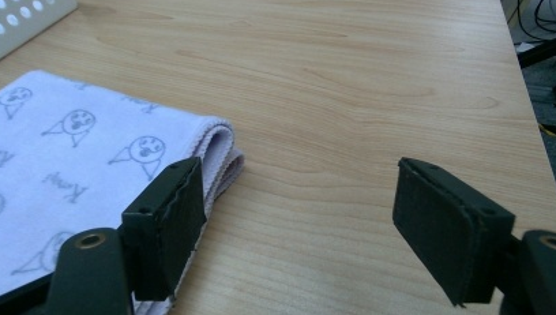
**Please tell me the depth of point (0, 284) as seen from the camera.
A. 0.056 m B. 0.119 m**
B.

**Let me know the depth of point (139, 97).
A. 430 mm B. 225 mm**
B.

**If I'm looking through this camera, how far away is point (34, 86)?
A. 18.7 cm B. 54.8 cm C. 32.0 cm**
A.

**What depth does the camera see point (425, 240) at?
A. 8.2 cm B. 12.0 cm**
A.

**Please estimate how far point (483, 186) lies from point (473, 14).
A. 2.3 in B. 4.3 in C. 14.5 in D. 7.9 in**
D.

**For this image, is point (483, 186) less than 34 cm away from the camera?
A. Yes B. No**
A.

